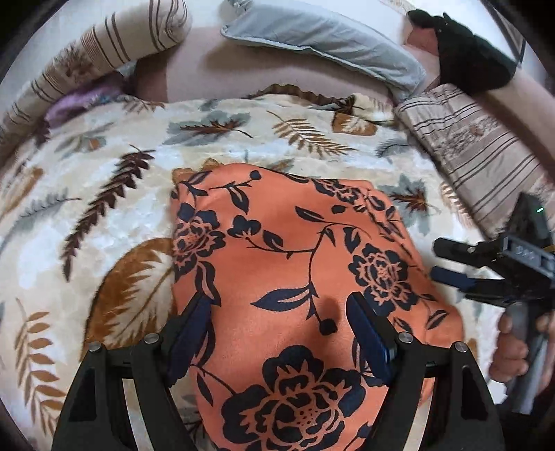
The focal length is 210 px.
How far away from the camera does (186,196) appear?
0.176 metres

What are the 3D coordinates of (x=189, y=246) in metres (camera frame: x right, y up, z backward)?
(-0.069, -0.007, -0.160)

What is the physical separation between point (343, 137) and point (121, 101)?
513mm

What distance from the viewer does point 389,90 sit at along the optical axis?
48.3 cm

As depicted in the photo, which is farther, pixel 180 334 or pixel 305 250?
pixel 305 250

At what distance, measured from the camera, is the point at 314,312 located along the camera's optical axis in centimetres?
12.6

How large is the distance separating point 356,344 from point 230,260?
101 millimetres

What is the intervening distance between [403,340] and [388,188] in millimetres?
315

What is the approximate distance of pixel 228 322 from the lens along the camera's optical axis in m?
0.115

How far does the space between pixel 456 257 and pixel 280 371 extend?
0.557ft

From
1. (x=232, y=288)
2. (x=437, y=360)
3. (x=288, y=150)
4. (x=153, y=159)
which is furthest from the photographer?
(x=288, y=150)

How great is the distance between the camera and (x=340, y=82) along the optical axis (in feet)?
1.404

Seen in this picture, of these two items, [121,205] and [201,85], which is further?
[201,85]

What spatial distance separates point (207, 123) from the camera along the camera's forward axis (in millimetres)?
336

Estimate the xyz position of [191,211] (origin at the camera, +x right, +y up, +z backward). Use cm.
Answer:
(-7.3, 2.3, -17.3)

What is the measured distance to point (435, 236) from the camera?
280 mm

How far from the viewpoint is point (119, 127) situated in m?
0.291
